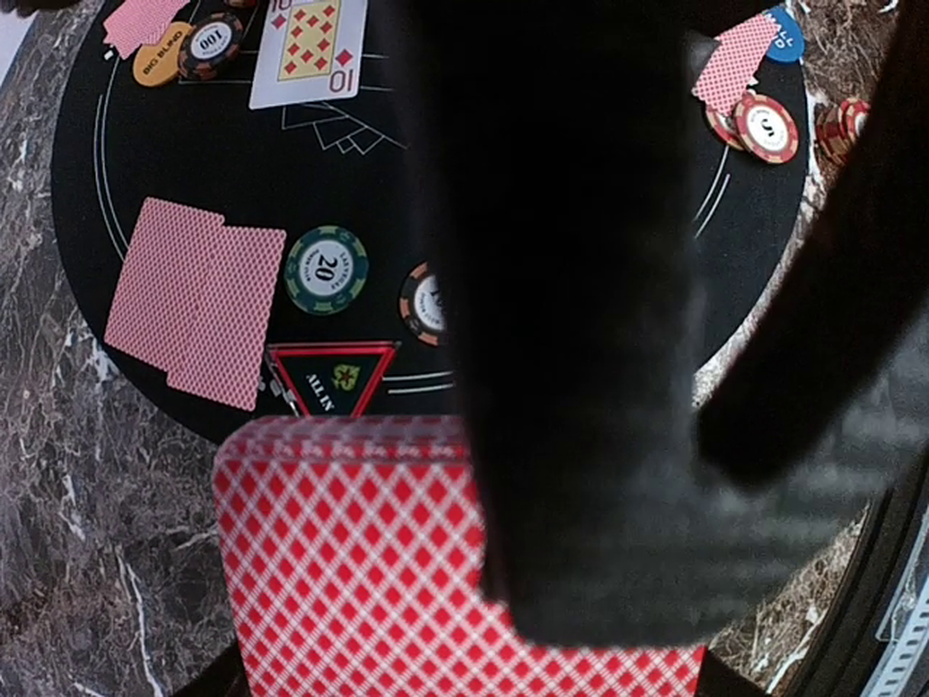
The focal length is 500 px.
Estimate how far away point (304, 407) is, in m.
0.23
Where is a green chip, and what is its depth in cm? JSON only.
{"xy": [327, 262], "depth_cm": 22.2}
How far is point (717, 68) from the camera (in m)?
0.21
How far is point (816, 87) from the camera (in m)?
0.21
